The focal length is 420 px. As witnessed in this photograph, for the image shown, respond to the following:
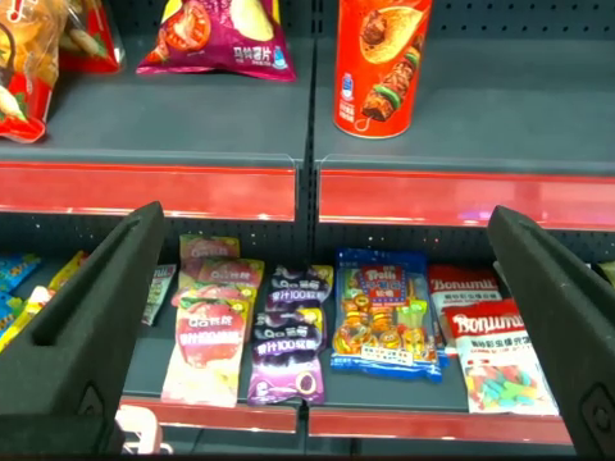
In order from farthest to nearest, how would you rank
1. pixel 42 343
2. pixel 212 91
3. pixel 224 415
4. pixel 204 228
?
pixel 204 228 > pixel 224 415 > pixel 212 91 > pixel 42 343

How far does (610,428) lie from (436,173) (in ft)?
0.786

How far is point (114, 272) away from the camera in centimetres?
9.5

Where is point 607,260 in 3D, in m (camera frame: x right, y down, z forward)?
(0.568, 0.057, 0.786)

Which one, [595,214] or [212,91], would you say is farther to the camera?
[212,91]

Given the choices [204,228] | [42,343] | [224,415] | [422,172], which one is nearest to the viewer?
[42,343]

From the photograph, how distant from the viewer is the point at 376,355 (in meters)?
0.606

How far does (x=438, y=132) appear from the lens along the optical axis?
1.126 ft

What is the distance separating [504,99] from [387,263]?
38.8 cm

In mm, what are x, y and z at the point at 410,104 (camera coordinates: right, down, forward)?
(83, -100, 334)

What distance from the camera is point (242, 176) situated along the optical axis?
307mm

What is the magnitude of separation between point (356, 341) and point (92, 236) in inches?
20.66

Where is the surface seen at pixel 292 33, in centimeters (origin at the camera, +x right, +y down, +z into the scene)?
(-1.7, -24.3, 51.6)

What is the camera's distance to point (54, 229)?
2.497ft

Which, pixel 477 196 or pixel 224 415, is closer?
pixel 477 196

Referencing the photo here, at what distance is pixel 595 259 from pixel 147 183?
818 millimetres

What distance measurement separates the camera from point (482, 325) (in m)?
0.637

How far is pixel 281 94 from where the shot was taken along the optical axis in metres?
0.403

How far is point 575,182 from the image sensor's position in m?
0.300

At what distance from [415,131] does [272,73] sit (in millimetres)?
167

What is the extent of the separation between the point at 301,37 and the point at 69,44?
0.260 m

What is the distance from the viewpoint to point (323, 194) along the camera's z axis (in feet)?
1.012

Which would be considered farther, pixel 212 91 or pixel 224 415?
pixel 224 415
